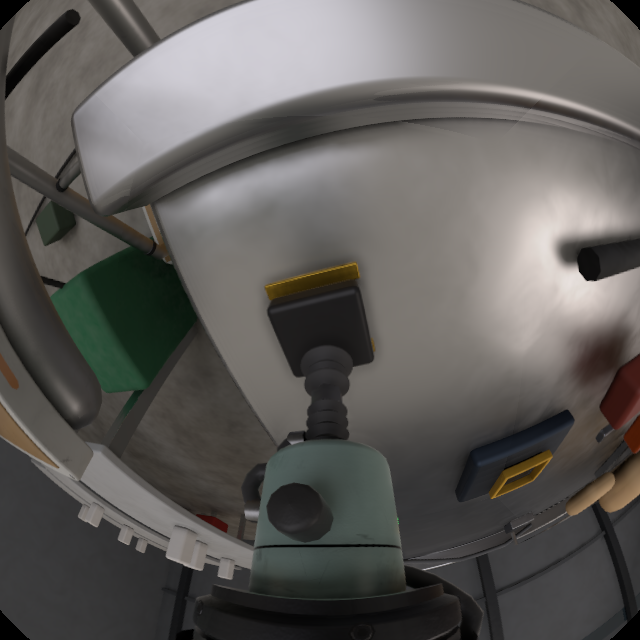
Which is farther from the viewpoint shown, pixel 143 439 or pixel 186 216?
pixel 143 439

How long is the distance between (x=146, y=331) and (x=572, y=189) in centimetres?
104.6

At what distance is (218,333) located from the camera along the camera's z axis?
0.564 feet

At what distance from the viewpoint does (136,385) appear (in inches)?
27.87

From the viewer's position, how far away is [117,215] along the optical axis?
0.886 m

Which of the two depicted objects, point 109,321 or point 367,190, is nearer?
point 367,190

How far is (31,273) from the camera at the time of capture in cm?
8.6

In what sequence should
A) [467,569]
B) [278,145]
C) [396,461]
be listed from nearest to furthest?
[278,145], [396,461], [467,569]

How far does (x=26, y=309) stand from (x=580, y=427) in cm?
68.5

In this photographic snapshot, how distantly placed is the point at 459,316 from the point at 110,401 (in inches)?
93.26

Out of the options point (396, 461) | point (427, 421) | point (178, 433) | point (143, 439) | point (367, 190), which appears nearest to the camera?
point (367, 190)

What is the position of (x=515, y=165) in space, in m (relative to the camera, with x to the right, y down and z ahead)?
(0.120, -0.095, 0.108)

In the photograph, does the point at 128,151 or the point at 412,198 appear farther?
the point at 412,198

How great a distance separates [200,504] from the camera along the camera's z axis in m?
2.566

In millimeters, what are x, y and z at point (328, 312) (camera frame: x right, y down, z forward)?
(4, -4, 135)

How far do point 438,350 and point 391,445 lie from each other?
122mm

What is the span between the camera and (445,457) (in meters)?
0.256

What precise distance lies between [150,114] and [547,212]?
0.230m

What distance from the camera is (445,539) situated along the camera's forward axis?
575 millimetres

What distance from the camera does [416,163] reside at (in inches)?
4.56

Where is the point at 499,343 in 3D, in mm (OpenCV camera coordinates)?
(143, 19, 173)

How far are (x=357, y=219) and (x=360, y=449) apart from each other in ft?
0.373

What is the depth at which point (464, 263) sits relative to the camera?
0.143 meters
